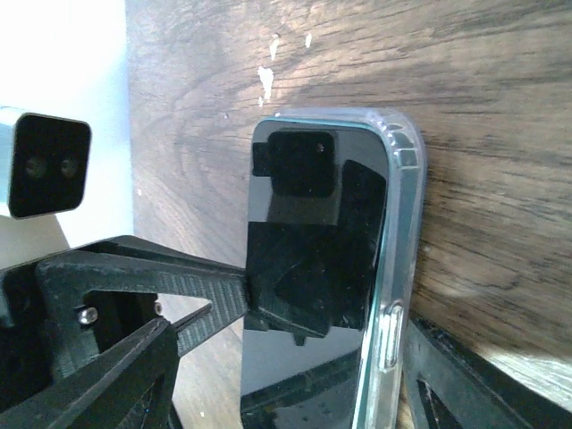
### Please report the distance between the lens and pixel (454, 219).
Approx. 0.086 m

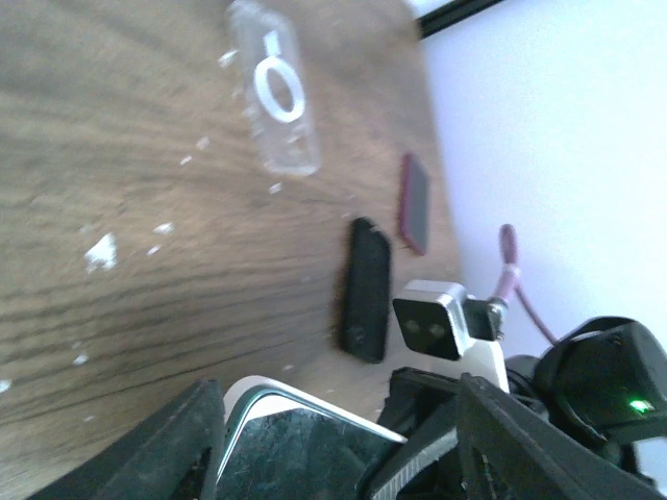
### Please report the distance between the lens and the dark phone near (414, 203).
Approx. 0.584 m

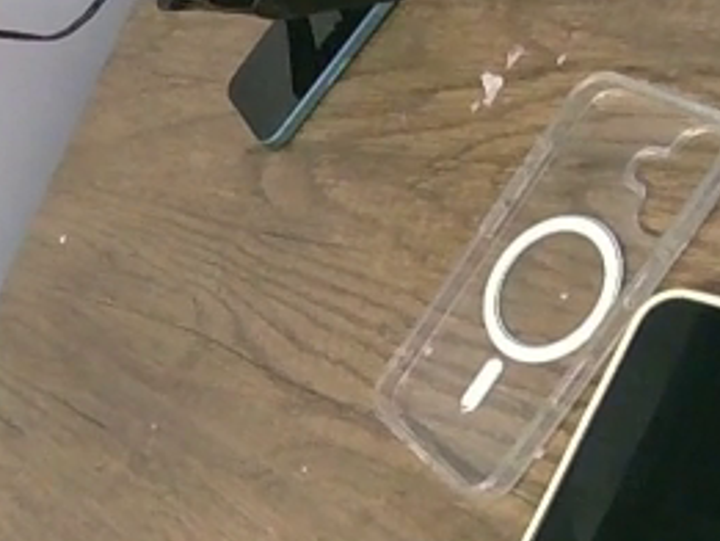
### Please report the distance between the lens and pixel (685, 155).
Approx. 0.385 m

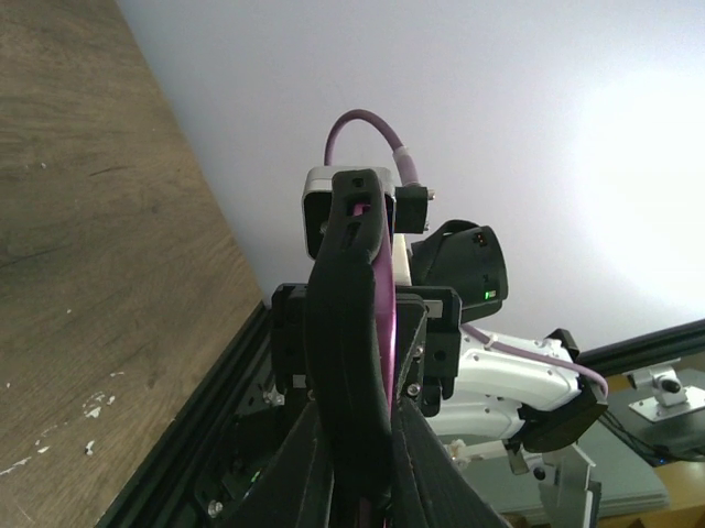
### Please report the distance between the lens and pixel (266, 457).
Approx. 0.470 m

